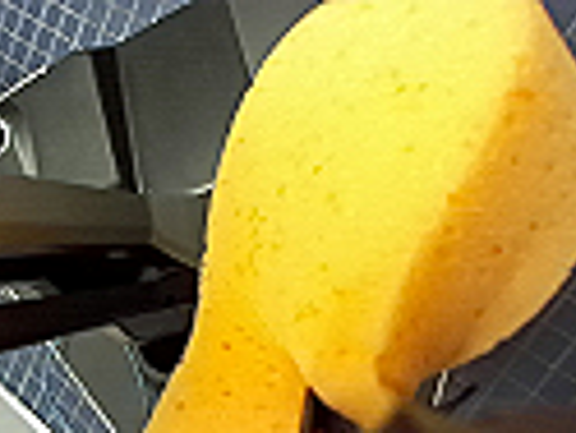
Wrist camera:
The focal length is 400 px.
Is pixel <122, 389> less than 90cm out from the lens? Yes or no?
Yes.
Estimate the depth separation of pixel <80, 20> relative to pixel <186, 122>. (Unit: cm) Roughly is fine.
by 35cm
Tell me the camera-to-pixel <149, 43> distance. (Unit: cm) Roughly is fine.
Estimated at 51cm.
